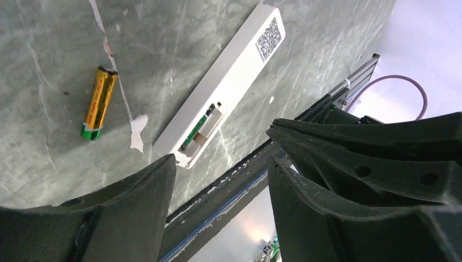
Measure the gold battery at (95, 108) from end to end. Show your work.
True size ≈ 4.2 cm
Endpoints: (87, 138), (108, 69)
Size in pixels = √((108 - 87)² + (138 - 69)²) = 72 px
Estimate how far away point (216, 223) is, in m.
0.345
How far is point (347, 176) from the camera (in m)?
0.166
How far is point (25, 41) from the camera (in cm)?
10.3
